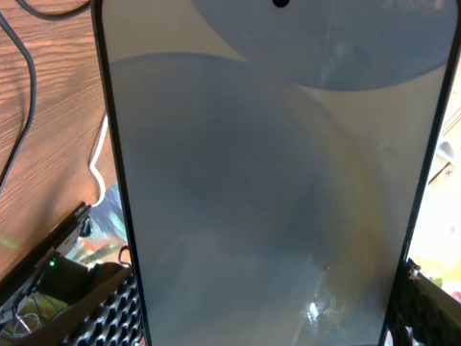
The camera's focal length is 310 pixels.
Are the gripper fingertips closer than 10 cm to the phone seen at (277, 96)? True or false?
True
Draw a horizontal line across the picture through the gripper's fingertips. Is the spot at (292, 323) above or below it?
Below
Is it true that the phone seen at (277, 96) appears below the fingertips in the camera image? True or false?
False
